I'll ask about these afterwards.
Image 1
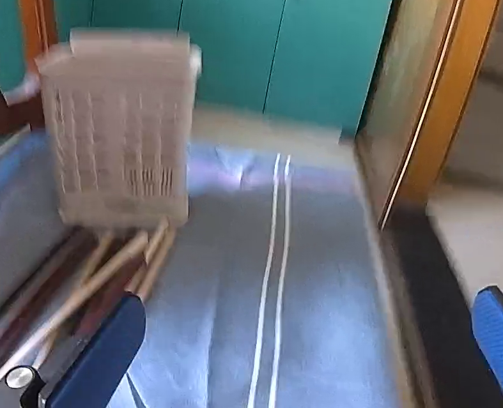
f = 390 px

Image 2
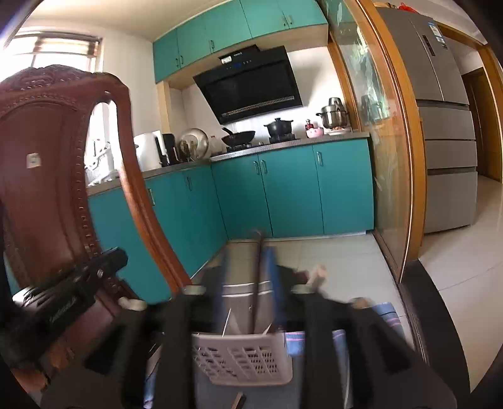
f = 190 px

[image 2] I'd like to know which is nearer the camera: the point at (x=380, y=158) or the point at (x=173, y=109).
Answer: the point at (x=380, y=158)
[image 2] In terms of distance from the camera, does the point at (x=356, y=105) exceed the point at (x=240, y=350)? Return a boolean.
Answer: true
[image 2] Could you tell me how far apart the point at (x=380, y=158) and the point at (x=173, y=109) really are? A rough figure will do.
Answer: 1963mm
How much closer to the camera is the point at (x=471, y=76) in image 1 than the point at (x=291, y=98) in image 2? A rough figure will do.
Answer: 530mm
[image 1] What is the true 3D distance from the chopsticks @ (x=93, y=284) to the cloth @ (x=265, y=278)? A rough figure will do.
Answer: 146mm
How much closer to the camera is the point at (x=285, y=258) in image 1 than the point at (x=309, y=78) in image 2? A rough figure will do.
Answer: 1178mm
